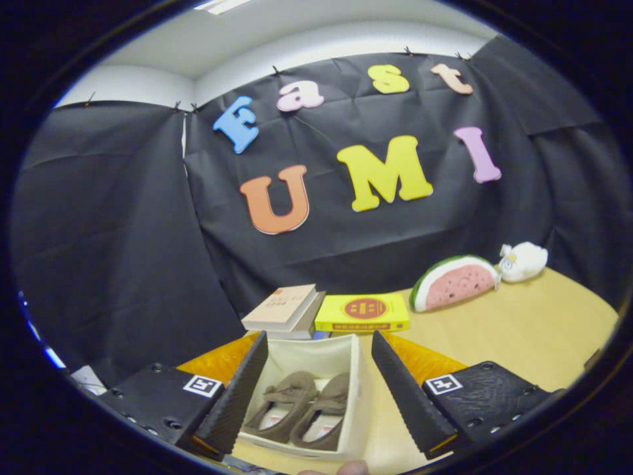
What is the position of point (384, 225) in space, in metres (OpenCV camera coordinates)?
(0.281, -0.056, 0.854)

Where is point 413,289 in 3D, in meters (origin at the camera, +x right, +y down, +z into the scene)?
(0.308, 0.191, 0.606)

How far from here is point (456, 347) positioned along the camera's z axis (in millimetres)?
345

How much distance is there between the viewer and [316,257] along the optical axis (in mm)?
945

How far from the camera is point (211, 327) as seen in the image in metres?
0.876

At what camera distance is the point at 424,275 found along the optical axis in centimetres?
60.0

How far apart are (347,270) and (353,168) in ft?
1.651

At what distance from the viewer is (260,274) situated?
102.8cm

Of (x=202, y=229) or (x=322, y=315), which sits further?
(x=202, y=229)

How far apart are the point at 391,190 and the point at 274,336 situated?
2.492 ft

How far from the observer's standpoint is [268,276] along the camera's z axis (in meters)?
1.019

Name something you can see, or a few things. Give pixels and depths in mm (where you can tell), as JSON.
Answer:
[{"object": "pale wooden table", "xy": [524, 330]}, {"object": "open white rectangular storage box", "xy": [353, 396]}, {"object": "watermelon-slice plush", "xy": [455, 282], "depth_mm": 515}, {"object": "small white plush", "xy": [523, 260]}, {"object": "yellow flat carton", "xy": [362, 311], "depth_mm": 582}, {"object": "tan book", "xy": [281, 307], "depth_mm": 665}]

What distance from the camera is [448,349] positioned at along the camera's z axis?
1.160 ft

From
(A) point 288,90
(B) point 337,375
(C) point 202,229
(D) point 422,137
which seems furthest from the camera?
(C) point 202,229

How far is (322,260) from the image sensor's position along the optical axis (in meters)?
0.940

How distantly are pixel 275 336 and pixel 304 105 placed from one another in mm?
1091

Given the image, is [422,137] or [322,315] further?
[422,137]

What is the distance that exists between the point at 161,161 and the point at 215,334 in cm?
106.6
